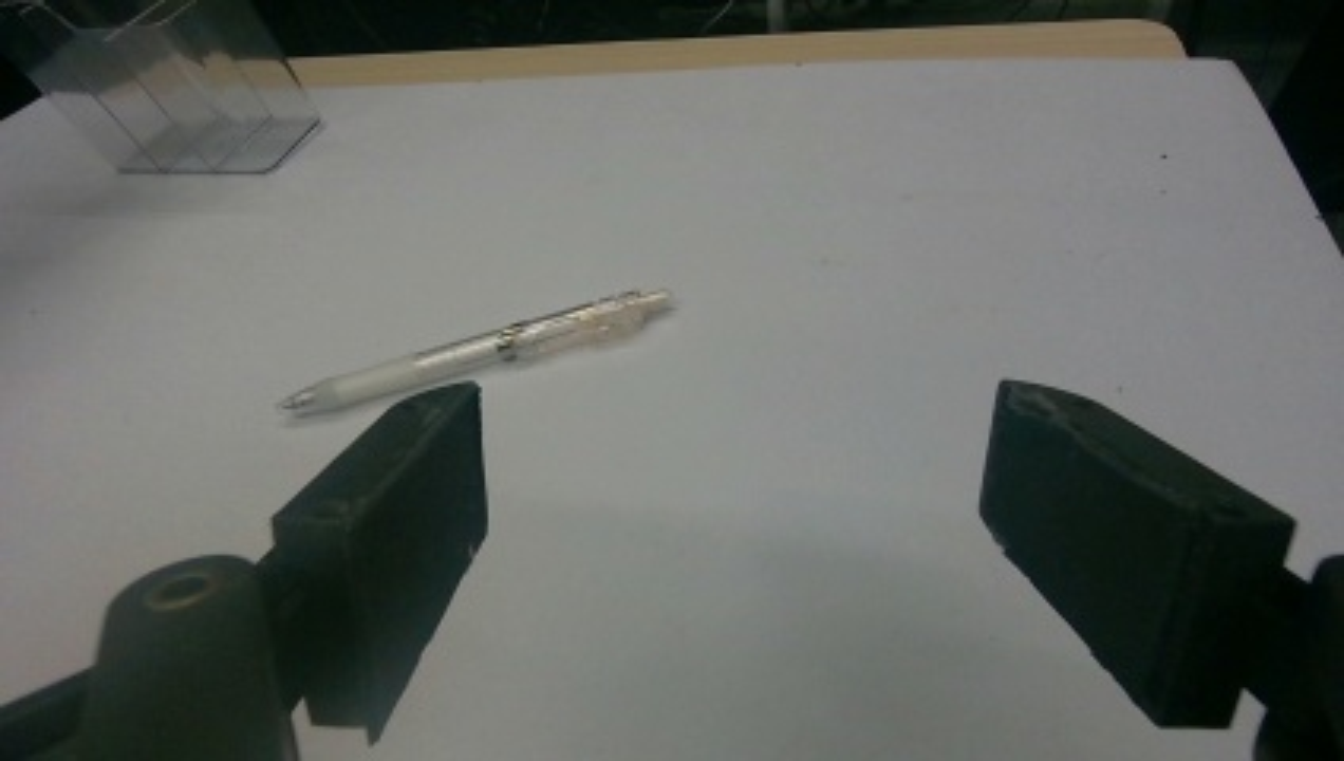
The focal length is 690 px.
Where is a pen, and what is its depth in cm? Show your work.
Position in the image: (477, 347)
Edge pixels: (291, 410), (669, 302)
Apparent size = √((669 - 291)² + (410 - 302)²) = 393 px
True size ≈ 14.3 cm
Depth = focal length · true size / apparent size = 690 · 14.3 / 393 = 25.1 cm
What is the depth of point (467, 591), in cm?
19.6
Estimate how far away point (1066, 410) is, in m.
0.083
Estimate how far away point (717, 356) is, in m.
0.242
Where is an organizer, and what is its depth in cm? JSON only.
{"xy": [166, 87], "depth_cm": 36.7}
